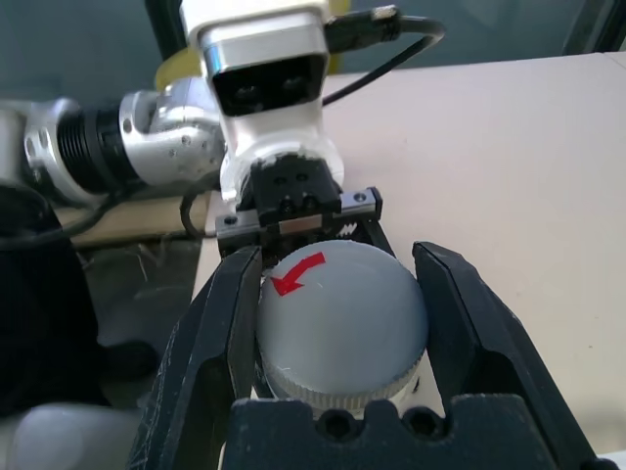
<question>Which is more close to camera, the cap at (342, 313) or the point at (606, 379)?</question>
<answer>The cap at (342, 313)</answer>
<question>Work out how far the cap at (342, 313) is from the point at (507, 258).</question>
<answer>26.8 cm</answer>
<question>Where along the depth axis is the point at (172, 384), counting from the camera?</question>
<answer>7.4 cm</answer>
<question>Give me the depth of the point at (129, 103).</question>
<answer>23.7 cm</answer>
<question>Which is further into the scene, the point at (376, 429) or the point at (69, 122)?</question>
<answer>The point at (69, 122)</answer>
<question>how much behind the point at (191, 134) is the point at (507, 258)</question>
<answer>9.6 cm</answer>
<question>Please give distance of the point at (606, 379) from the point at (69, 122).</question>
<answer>38.1 cm</answer>
